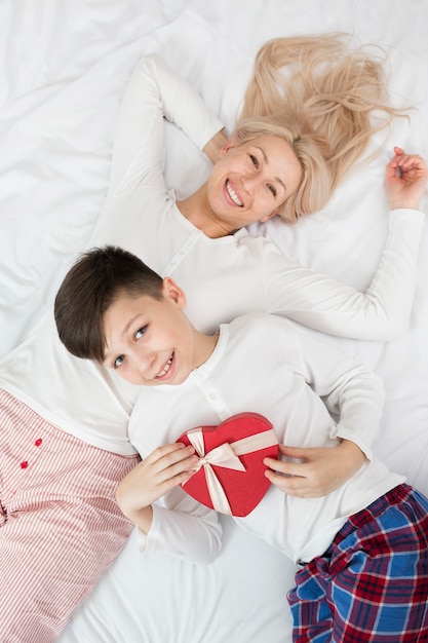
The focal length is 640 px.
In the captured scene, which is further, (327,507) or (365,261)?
(365,261)

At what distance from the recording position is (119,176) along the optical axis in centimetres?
173

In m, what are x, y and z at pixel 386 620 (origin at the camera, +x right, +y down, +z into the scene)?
(0.35, 0.60, 1.30)

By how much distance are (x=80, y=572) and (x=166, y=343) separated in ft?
1.88

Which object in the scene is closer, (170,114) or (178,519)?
(178,519)

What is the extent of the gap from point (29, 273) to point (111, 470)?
23.2 inches

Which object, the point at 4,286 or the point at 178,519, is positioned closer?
the point at 178,519

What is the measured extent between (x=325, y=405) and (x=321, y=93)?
86 cm

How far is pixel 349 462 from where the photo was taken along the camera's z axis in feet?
4.49

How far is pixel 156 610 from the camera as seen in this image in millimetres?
1495

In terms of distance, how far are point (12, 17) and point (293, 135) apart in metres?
0.91

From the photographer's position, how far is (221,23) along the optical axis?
6.20 feet

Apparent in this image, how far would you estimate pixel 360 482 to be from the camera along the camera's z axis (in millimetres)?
1415

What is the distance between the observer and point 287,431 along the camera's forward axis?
1429mm

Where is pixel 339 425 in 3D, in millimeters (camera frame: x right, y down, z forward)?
(277, 231, 1425)

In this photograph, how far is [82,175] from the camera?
5.93 ft

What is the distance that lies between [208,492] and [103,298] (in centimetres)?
47

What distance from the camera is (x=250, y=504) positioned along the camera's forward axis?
137 cm

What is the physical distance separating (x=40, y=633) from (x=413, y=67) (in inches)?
67.8

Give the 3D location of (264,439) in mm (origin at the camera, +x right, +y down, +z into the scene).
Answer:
(104, 244, 1333)

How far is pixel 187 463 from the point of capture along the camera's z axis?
1.31 meters
